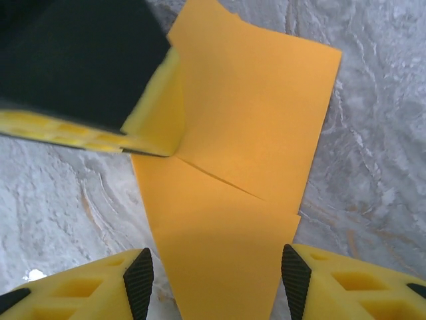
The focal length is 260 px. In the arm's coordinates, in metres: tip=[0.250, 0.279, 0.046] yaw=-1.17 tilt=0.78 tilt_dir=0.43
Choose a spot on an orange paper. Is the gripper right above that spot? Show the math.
Orange paper: at (246, 133)
Where the gripper would land: (218, 257)
Error right in the image ~ 0.016 m
Error up in the image ~ 0.061 m
Image right, in the arm's axes = (cos(yaw), sin(yaw)) = (cos(-1.17), sin(-1.17)) = (0.390, -0.921)
Image up, in the arm's axes = (-sin(yaw), cos(yaw)) = (0.921, 0.390)
Move = error right * image right + error up * image up = 0.016 * (0.390, -0.921) + 0.061 * (0.921, 0.390) = (0.062, 0.009) m
Target = tip + move = (0.250, 0.279) + (0.062, 0.009) = (0.312, 0.288) m
Distance to move = sqrt(0.062**2 + 0.009**2) = 0.063 m
Lined up (within 0.02 m)? 0.063 >= 0.02, so no
